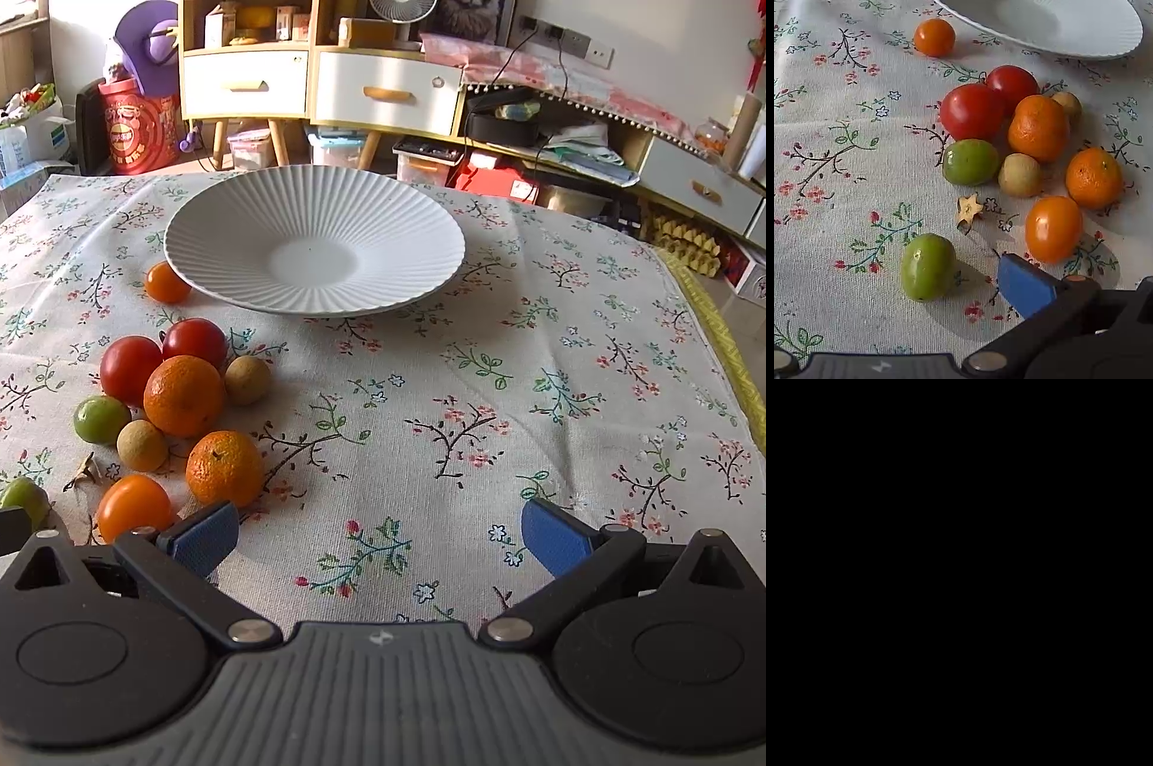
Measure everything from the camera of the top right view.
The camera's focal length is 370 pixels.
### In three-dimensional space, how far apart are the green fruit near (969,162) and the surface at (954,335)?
roughly 92 mm

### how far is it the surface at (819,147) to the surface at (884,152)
roughly 43 mm

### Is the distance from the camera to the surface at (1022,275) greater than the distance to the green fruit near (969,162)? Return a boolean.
false

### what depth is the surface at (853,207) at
roughly 201 mm

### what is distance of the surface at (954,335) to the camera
roughly 173 mm

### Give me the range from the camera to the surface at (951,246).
roughly 177 mm

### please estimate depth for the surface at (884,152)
roughly 223 mm

